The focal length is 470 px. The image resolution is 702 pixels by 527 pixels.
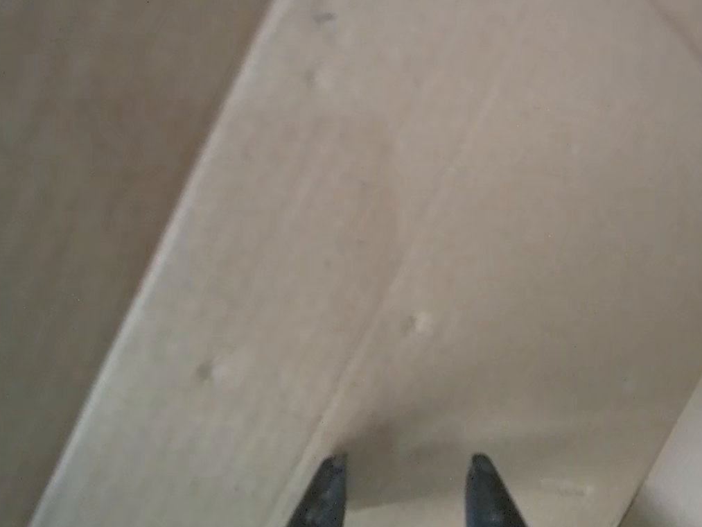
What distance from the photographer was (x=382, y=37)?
0.068 m

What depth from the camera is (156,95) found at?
0.064 metres

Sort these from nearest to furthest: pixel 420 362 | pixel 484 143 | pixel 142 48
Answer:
pixel 142 48
pixel 484 143
pixel 420 362

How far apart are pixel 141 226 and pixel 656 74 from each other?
0.095 m

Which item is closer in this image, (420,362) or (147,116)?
(147,116)

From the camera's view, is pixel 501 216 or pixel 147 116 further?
pixel 501 216

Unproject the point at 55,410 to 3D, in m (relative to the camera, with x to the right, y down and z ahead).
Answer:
(-0.046, 0.021, 0.082)

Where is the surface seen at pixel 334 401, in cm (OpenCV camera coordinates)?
(-0.3, 2.6, 9.8)

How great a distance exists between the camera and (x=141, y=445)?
0.089 metres

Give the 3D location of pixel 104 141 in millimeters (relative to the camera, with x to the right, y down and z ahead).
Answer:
(-32, -15, 65)

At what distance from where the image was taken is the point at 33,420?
81 mm

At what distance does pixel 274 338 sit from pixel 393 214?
0.098 ft

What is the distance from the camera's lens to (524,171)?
86mm

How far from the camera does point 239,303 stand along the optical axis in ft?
0.271

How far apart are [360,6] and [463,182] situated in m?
0.034

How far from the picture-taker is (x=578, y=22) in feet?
0.241

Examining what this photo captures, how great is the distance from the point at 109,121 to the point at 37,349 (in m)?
0.034

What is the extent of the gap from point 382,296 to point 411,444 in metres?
0.038

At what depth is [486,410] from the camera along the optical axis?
0.114 meters

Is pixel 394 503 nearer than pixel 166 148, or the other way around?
pixel 166 148

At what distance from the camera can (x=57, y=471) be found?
0.087m

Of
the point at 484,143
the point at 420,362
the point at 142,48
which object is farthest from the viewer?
the point at 420,362
